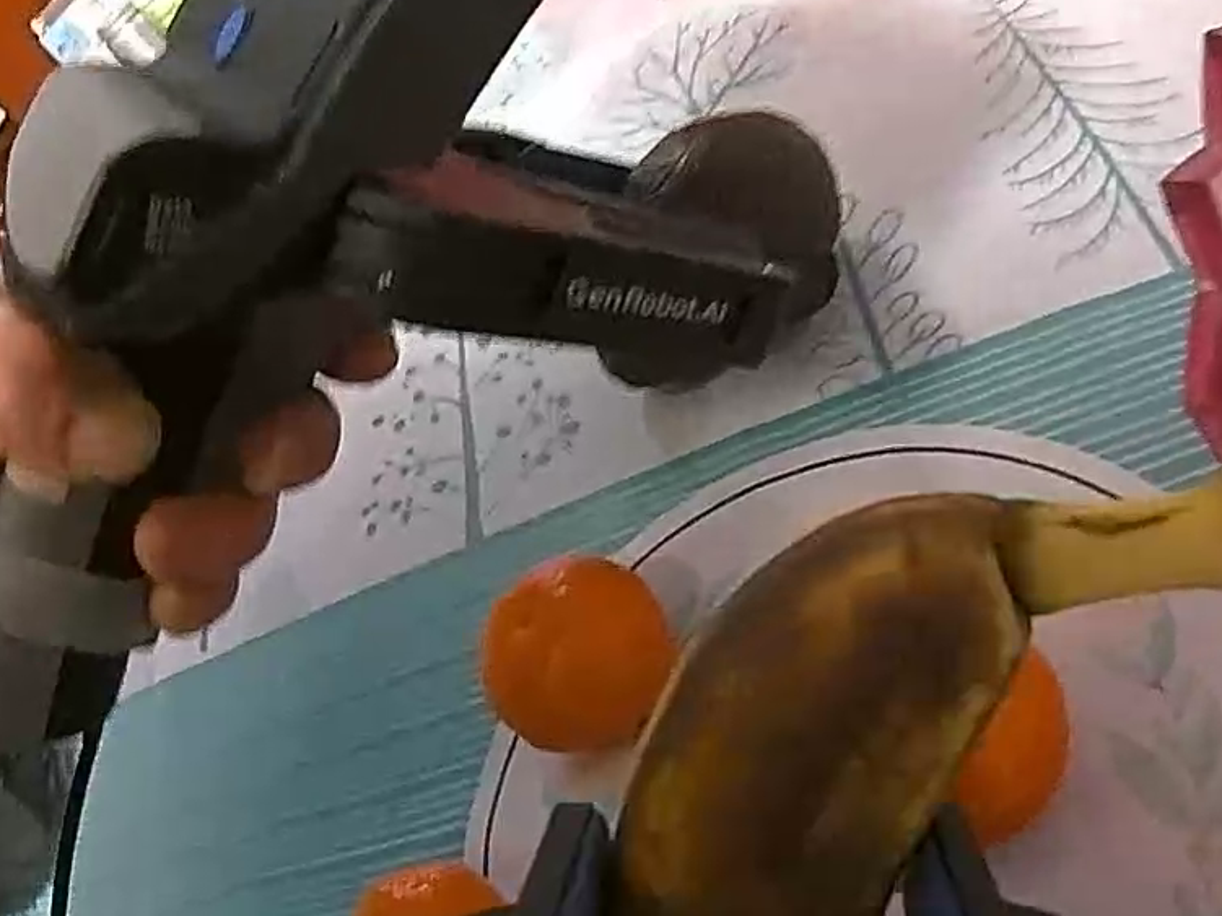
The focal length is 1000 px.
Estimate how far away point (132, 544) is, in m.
0.161
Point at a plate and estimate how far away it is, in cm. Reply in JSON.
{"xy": [1200, 832], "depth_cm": 17.6}
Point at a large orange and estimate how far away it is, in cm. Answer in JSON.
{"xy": [575, 641], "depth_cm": 21.4}
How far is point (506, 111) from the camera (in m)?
0.382
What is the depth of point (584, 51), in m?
0.380
